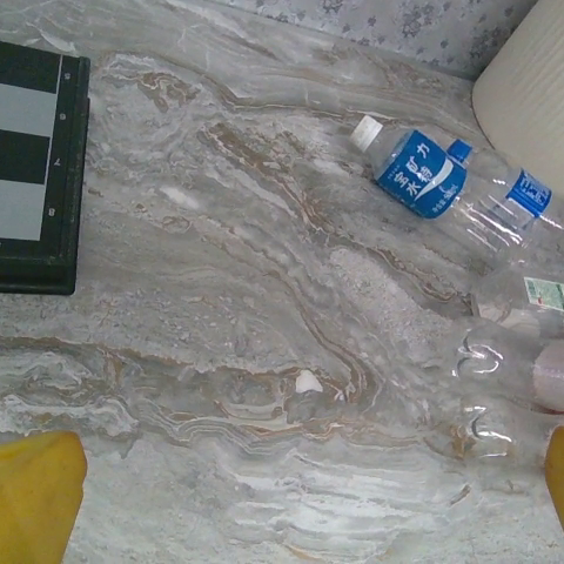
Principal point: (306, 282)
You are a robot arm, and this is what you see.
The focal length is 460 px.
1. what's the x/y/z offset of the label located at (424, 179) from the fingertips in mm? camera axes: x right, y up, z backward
(108, 130, -332)
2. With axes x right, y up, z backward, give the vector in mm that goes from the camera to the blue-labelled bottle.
(185, 83, -478)
